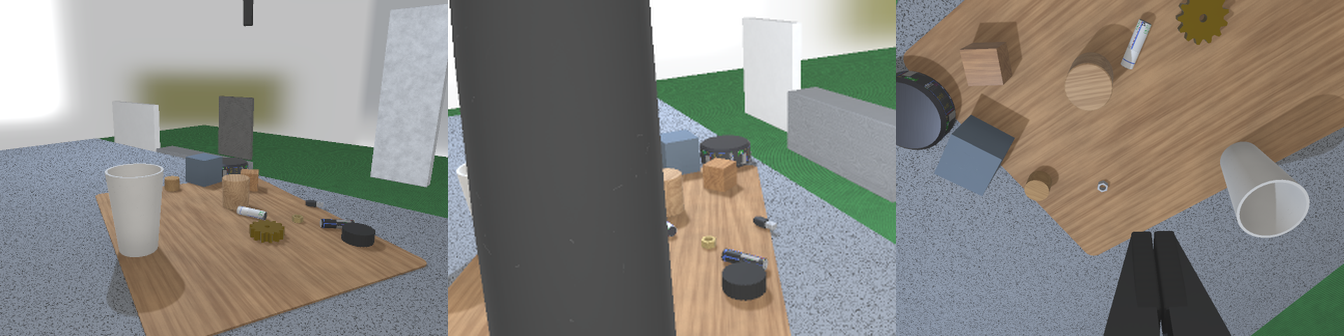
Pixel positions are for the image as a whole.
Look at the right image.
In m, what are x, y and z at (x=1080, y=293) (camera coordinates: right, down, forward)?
(-0.065, 0.207, 0.578)

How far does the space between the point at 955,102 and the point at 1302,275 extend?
0.568m

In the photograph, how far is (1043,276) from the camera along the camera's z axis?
55.8 cm

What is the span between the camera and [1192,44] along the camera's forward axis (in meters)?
0.383

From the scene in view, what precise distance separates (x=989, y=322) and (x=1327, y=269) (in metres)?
0.570

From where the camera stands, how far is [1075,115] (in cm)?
42.2

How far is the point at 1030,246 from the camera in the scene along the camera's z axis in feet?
1.727

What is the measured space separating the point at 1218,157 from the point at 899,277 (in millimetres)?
524

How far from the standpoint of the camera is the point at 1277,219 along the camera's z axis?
38.7 cm

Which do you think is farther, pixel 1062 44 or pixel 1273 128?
pixel 1273 128

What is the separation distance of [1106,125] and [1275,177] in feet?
0.651

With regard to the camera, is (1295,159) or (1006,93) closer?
(1006,93)

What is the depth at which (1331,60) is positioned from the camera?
0.392 meters

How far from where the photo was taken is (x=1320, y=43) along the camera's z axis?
15.09 inches

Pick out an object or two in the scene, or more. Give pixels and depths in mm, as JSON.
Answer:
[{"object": "cylinder", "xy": [1089, 82], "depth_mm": 348}, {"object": "battery", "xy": [1135, 44], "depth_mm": 368}, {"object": "block", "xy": [973, 155], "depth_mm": 383}, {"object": "cup", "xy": [1268, 200], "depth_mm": 411}, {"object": "nut", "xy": [1102, 188], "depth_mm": 471}, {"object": "gear", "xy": [1204, 25], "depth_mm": 360}]

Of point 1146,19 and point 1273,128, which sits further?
point 1273,128

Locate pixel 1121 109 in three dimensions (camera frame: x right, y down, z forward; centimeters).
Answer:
(0.2, -7.0, 41.9)

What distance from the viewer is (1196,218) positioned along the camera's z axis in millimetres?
504
